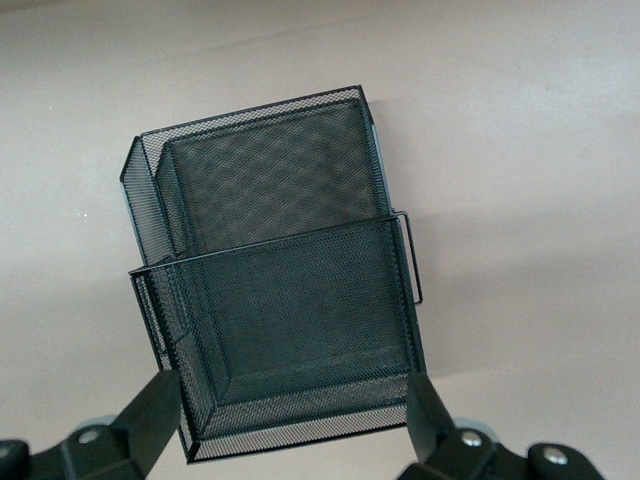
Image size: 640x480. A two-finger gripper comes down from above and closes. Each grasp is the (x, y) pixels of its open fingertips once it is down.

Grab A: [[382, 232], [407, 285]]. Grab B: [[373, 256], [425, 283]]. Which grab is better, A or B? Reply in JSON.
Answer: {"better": "B", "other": "too_narrow"}

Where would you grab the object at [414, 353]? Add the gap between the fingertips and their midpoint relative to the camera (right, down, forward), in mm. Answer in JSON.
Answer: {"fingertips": [[375, 295], [424, 248]], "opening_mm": 69, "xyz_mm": [79, 32, 397]}

